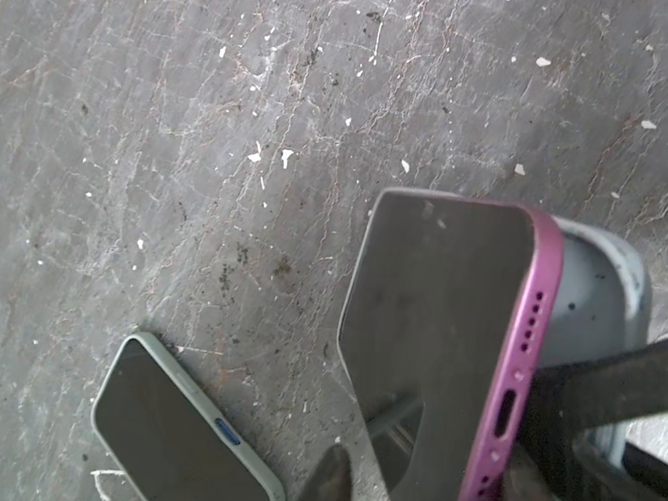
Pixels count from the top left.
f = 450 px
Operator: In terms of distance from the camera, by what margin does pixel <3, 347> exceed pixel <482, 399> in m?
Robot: 0.354
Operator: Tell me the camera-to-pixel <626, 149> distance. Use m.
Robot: 0.179
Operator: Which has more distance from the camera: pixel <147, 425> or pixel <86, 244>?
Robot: pixel <86, 244>
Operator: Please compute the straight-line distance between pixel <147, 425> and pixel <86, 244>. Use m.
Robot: 0.142
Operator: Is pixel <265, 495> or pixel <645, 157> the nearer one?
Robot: pixel <645, 157>
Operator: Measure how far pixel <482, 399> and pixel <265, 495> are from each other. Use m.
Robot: 0.221
